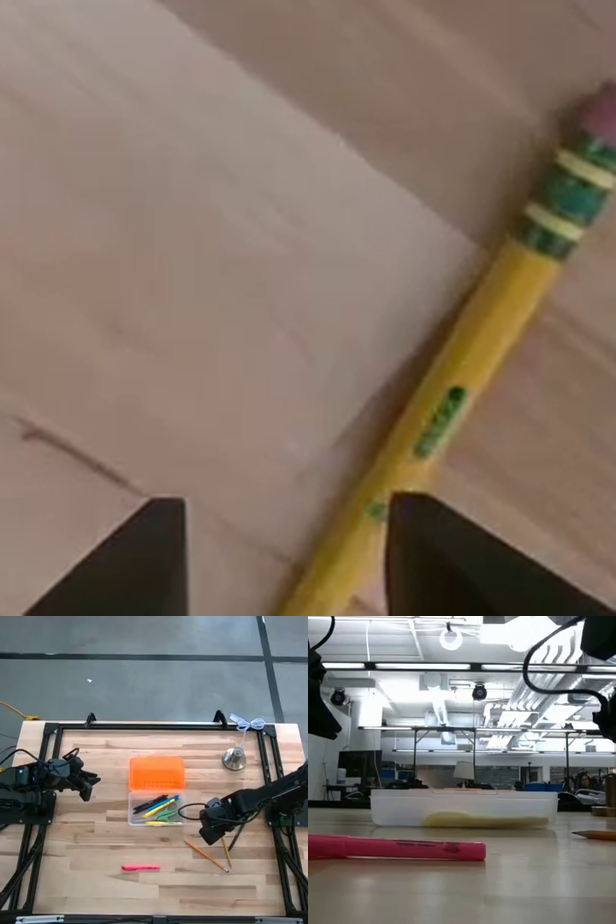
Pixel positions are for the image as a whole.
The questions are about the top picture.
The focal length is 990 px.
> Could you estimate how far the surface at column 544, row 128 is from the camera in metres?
roughly 0.121m
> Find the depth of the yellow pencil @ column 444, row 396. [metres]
roughly 0.128m
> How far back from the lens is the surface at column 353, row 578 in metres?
roughly 0.138m
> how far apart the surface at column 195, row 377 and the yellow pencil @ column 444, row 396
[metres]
roughly 0.033m
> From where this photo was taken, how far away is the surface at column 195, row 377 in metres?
roughly 0.132m
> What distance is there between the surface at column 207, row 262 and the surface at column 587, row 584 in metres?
roughly 0.069m
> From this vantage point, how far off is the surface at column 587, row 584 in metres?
roughly 0.140m
